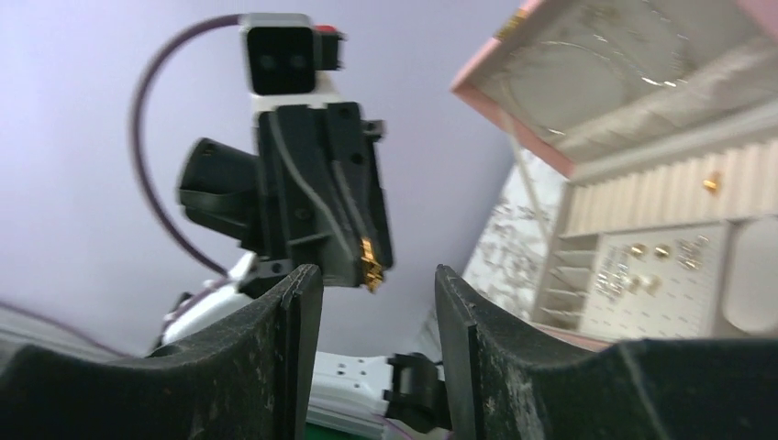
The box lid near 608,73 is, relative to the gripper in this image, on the right.
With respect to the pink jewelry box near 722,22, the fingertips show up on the left side of the frame.
